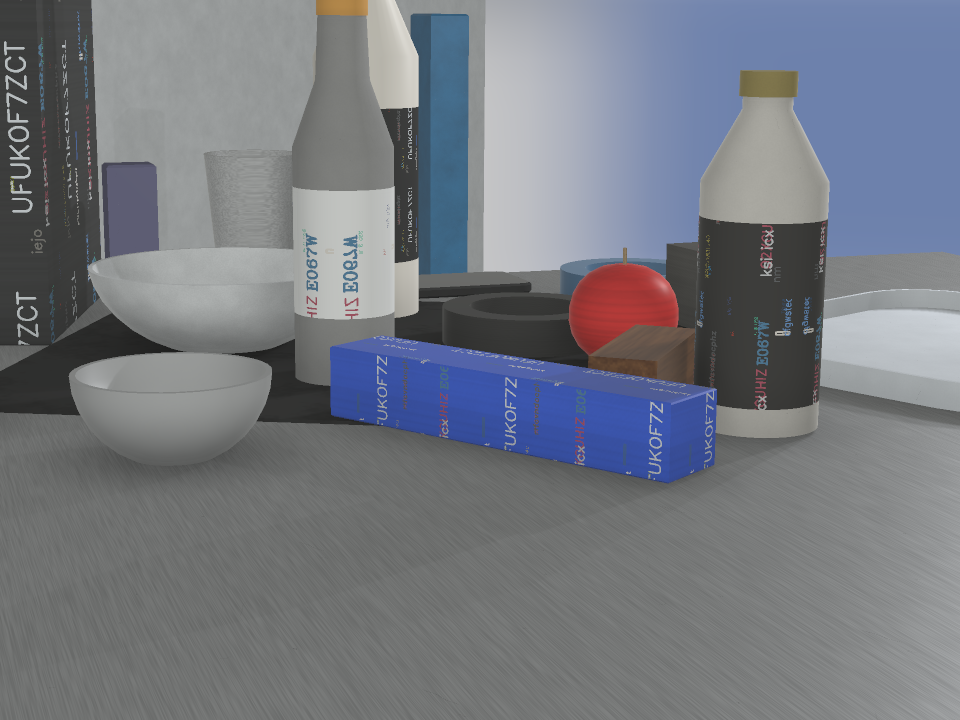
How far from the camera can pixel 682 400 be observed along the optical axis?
78.4 centimetres

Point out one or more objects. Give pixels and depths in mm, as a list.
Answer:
- bowl (171,415): 785 mm
- box (527,406): 827 mm

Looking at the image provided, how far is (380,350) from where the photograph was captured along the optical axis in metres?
0.893

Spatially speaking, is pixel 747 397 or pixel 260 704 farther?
pixel 747 397

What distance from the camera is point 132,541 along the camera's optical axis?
0.698 m

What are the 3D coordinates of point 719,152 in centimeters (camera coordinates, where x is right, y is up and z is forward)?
(12.5, 10.8, 87.1)

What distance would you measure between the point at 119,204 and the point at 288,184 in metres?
1.545

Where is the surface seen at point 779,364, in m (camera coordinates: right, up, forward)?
(0.155, -0.002, 0.864)

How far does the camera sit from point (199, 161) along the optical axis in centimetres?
474.7

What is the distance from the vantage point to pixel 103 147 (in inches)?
172.67

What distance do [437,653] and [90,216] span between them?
2.504 ft

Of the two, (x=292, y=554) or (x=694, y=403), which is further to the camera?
(x=694, y=403)

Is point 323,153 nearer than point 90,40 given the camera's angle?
Yes

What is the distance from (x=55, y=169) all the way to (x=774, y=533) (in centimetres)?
61.5

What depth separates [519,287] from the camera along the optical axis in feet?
4.371

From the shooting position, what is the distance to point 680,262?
1183 millimetres

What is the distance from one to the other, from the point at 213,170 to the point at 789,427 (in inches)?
20.56

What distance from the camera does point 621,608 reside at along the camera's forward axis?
623mm
